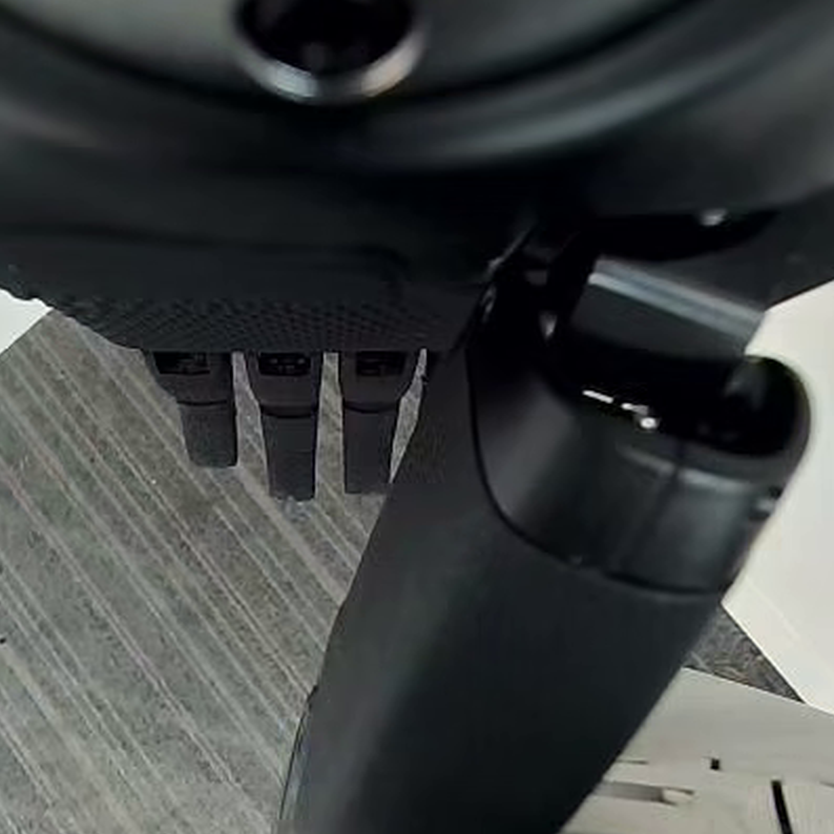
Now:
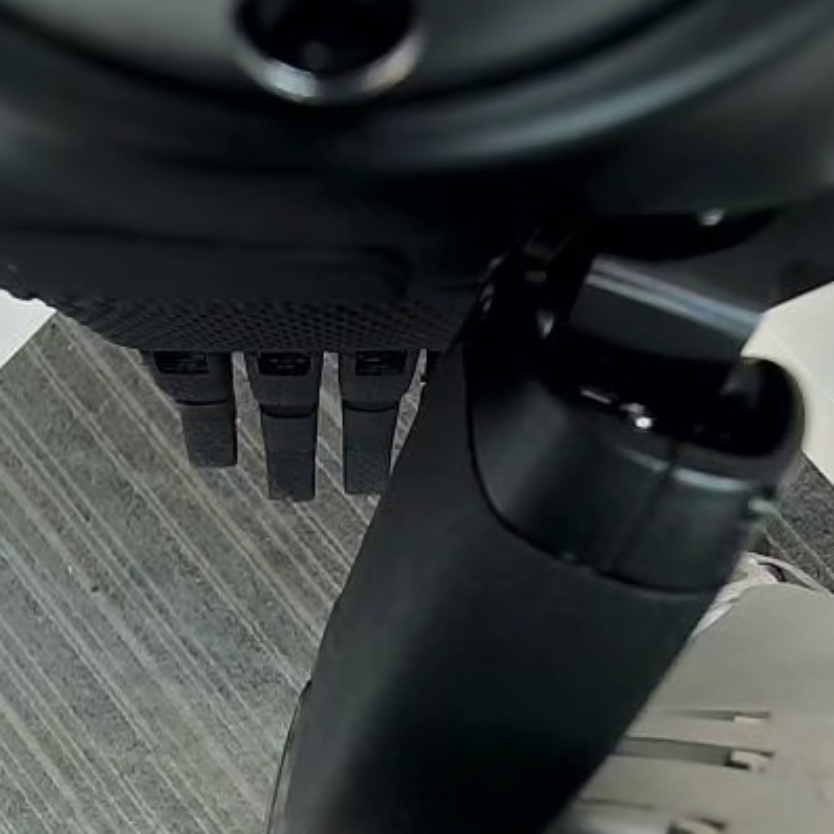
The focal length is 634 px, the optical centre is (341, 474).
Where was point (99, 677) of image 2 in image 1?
[2, 730]
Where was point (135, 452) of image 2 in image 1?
[51, 508]
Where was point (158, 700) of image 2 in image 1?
[60, 754]
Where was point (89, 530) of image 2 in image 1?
[2, 582]
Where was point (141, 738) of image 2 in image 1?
[41, 792]
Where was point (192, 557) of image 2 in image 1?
[102, 613]
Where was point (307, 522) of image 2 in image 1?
[217, 582]
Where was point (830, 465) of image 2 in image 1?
hidden
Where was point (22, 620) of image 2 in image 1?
out of view
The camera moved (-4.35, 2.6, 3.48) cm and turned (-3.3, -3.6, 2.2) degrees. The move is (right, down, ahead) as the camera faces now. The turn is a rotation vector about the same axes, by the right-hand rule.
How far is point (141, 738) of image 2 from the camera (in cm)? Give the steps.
Same point in image 1: (41, 792)
Lens distortion: small
With the camera's turn undone = (41, 792) rotated by (3.3, 3.6, -2.2) degrees = (107, 750)
Shift in x = 107 - 141 = -34 px
Pixels from centre = 107 - 341 = -234 px
Depth = (focal length × move right - pixels from centre × move ahead) / shift = (634 × (-4.35) - (-234) × 3.48) / (-34) = (-2757.9 - (-814.32)) / (-34) = -1943.58 / (-34) = 57.2 cm
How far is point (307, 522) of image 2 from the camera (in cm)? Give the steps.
Same point in image 1: (217, 582)
Lens distortion: small
With the camera's turn undone = (217, 582) rotated by (3.3, 3.6, -2.2) degrees = (262, 548)
Shift in x = 262 - 307 = -45 px
Pixels from centre = 262 - 341 = -79 px
Depth = (focal length × move right - pixels from centre × move ahead) / shift = (634 × (-4.35) - (-79) × 3.48) / (-45) = (-2757.9 - (-274.92)) / (-45) = -2482.98 / (-45) = 55.2 cm
